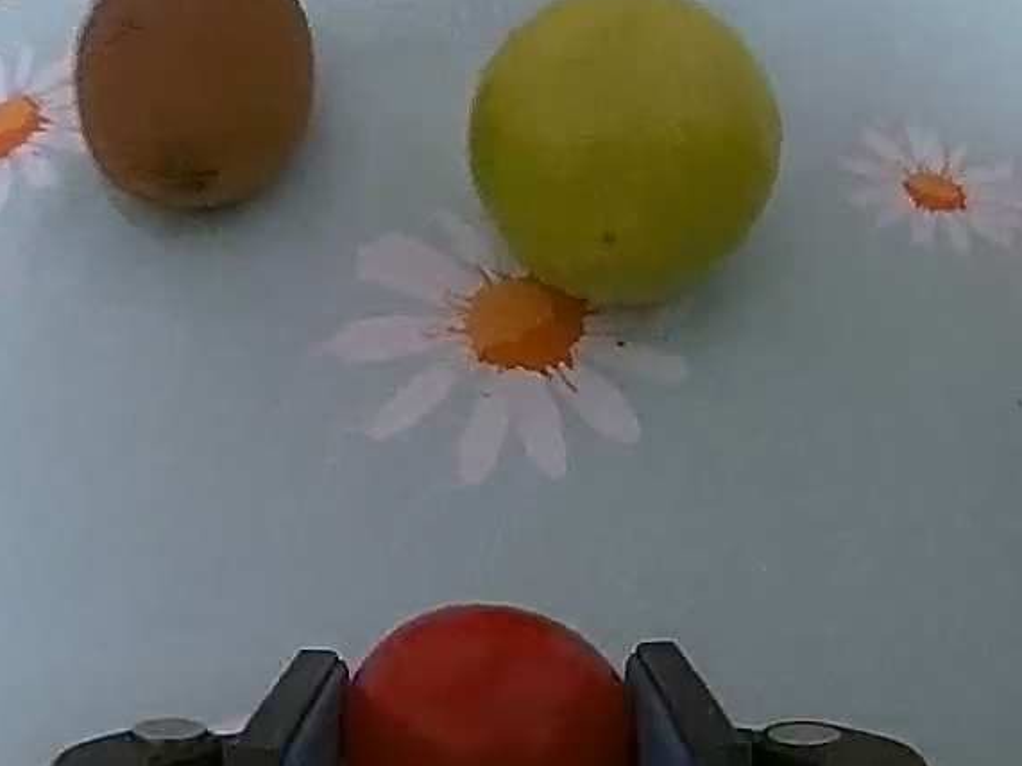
**Is the green apple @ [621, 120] narrow enough to fit between fingers that open to 0.1m?
(A) No
(B) Yes**
B

**Left or right: which way does the green apple travel to reach the kiwi in this shot?
(A) right
(B) left**
B

